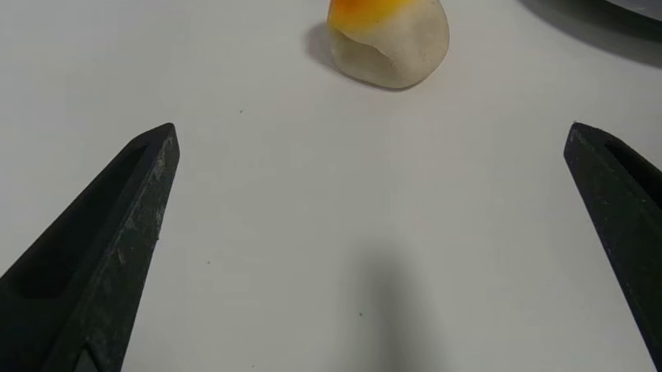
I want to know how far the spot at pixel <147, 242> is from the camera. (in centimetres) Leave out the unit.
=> 11.9
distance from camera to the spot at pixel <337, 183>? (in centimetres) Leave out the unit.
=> 27.9
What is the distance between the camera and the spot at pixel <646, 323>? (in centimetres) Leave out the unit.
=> 10.9
